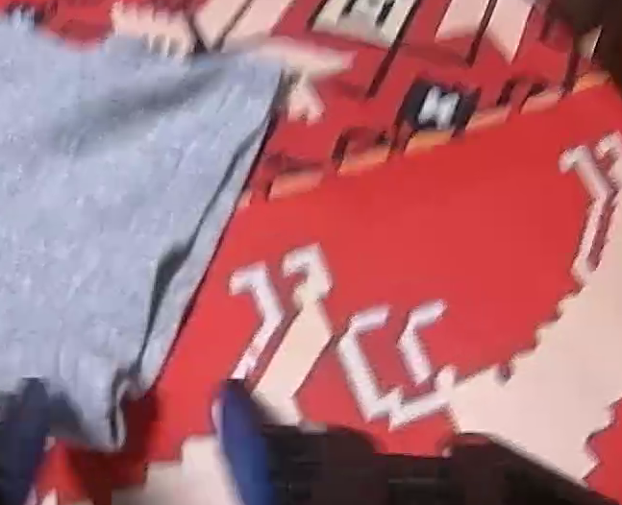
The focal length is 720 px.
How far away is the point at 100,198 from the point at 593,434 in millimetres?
159

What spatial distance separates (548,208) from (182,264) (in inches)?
4.46

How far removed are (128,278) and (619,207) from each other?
15.4cm

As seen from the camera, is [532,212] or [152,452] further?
[532,212]

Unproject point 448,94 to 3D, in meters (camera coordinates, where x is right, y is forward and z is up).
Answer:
(0.048, 0.235, 0.052)

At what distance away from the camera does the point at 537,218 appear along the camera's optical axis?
0.212 m

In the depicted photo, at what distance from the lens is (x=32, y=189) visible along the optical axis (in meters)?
0.210

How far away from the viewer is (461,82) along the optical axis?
23.8cm

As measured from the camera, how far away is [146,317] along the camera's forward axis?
190 millimetres

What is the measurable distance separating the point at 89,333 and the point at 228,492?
0.057 m

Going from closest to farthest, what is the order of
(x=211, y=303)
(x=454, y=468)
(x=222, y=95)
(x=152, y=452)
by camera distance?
(x=454, y=468) → (x=152, y=452) → (x=211, y=303) → (x=222, y=95)

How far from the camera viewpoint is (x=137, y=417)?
0.596 feet

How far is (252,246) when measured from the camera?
0.681 feet

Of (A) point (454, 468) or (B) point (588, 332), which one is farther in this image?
(B) point (588, 332)

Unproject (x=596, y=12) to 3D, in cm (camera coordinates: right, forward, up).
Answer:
(33.7, 73.4, 25.9)

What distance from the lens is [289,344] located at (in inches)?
7.60

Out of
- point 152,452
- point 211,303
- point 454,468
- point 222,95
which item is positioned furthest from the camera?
point 222,95

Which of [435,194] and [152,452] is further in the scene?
[435,194]

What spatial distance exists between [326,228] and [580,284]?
0.258 feet

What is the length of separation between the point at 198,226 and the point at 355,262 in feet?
0.154

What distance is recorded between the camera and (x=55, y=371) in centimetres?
17.5

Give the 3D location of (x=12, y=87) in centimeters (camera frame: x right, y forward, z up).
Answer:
(-10.5, 23.3, 5.9)

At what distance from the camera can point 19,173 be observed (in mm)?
213
